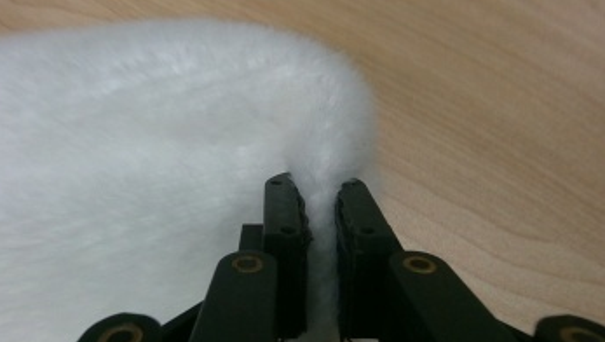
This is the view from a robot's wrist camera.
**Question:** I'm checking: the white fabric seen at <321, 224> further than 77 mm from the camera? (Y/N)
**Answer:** Y.

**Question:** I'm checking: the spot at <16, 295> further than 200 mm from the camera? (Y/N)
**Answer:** N.

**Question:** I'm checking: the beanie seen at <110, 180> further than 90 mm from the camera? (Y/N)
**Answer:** Y.

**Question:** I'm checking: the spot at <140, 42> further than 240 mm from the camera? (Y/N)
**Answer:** N.

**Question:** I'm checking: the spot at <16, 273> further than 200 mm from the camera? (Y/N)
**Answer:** N.

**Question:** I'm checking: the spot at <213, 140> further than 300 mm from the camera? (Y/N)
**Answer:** N.

